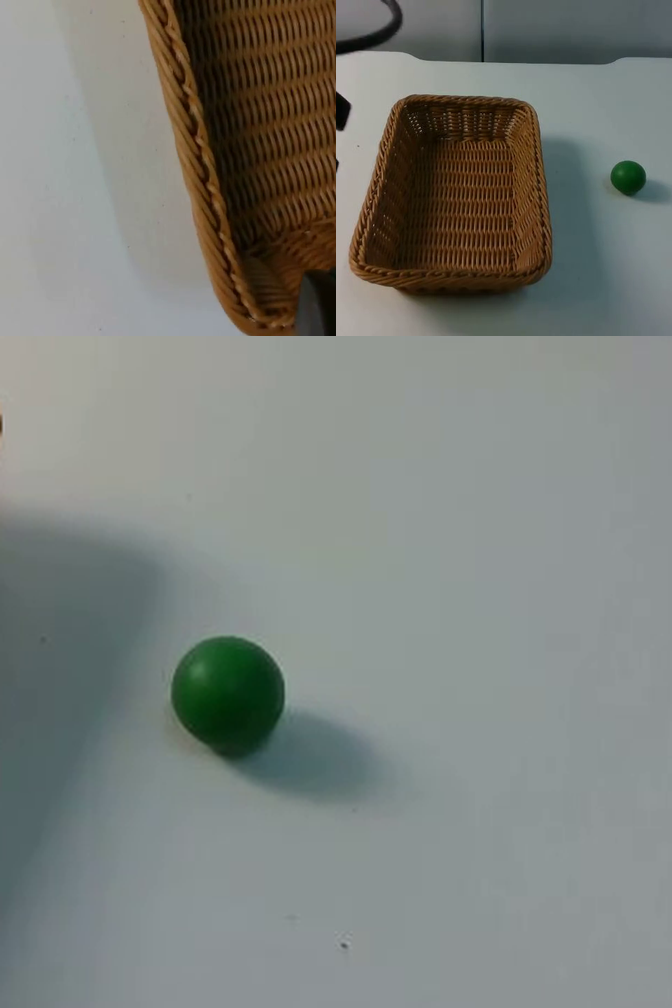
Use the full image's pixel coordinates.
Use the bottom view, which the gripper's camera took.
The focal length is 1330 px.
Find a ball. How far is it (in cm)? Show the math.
Pixel: (224, 695)
Edges: (175, 668), (279, 720)
Apparent size = √((279 - 175)² + (720 - 668)²) = 116 px
Real size ≈ 4.3 cm
Distance from the camera = focal length · real size / apparent size = 1330 · 4.3 / 116 = 49.3 cm
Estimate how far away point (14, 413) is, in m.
0.67
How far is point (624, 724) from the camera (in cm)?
52.5
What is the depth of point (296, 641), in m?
0.56
